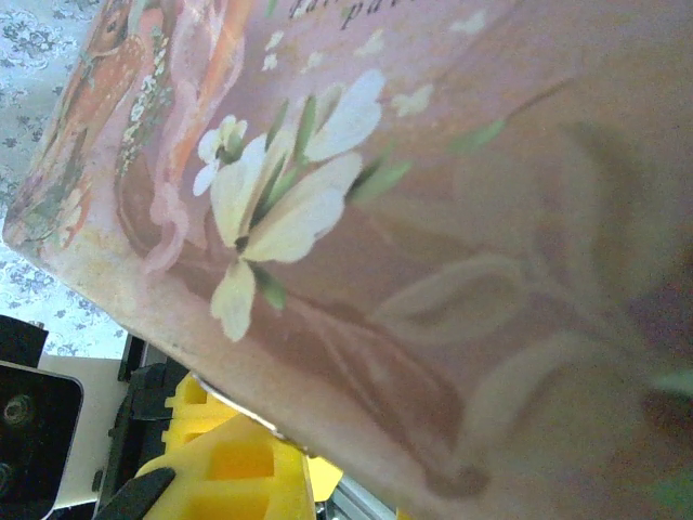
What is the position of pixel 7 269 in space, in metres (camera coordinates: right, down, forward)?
(-0.439, 0.011, 0.539)

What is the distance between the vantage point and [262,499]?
59mm

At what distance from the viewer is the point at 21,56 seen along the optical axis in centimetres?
50.3

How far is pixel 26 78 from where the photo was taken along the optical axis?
0.510 m

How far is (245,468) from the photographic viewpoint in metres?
0.066

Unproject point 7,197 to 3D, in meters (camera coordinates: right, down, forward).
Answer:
(-0.426, -0.078, 0.523)

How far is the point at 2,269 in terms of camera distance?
53.5cm

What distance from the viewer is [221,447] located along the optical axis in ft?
0.229

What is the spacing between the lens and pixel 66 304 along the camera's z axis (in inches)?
23.33

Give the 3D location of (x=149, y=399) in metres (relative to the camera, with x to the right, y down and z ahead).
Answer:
(-0.076, 0.053, 0.160)

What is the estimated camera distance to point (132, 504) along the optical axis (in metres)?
0.056

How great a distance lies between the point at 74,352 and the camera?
0.612m
